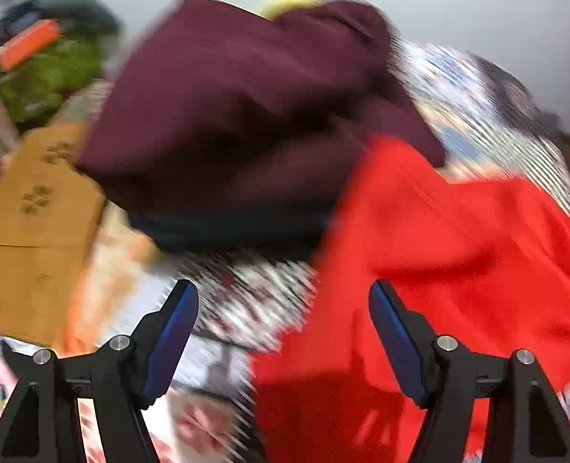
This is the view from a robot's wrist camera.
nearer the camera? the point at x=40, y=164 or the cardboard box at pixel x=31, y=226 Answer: That would be the cardboard box at pixel x=31, y=226.
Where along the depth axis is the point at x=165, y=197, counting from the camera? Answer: 16.3 centimetres, roughly.
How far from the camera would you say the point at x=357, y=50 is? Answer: The depth is 19.1 centimetres.
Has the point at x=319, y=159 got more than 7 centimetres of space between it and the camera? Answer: yes
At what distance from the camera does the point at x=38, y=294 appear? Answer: Close to 31.5 centimetres.
